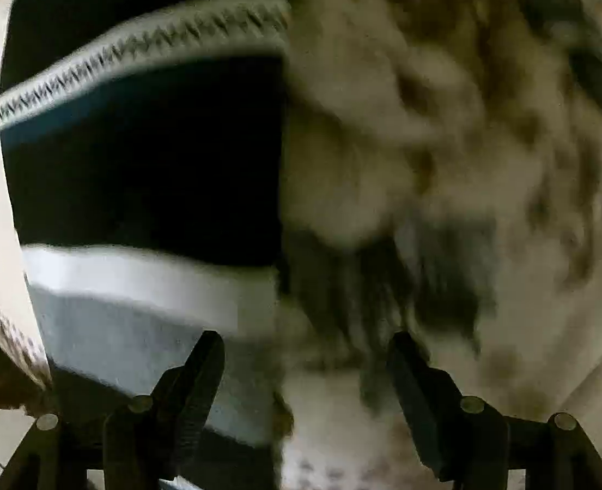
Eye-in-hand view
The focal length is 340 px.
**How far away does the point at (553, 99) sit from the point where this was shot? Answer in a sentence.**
Relative to the camera, the point at (553, 99) sits at a depth of 0.098 meters.

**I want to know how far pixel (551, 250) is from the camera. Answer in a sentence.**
From the viewpoint of this photo, pixel (551, 250) is 0.113 meters away.

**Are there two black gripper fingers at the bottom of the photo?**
Yes, two black gripper fingers reach up from the bottom edge.

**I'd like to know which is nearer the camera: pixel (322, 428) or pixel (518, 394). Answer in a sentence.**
Of pixel (322, 428) and pixel (518, 394), the one in front from the camera's view is pixel (518, 394).

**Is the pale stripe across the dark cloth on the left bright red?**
No, the pale stripe across the dark cloth is white.

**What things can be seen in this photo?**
A dark striped cloth with white and grey bands, a blurry beige and brown patterned cloth with dark fringe-like marks, and two black gripper fingers are in view.

